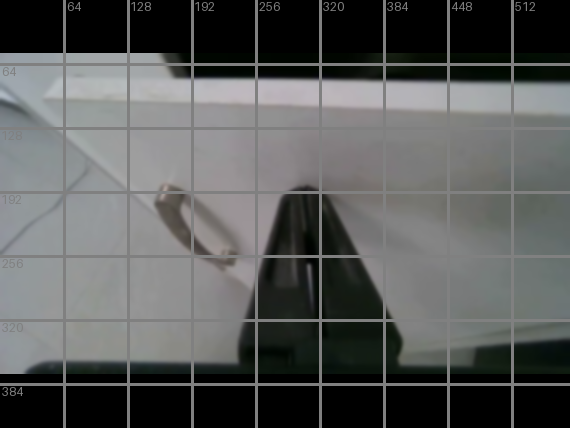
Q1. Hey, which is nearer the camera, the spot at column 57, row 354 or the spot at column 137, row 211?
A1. The spot at column 57, row 354.

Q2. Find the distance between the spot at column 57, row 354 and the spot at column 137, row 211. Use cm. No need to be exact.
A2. Roughly 51 cm.

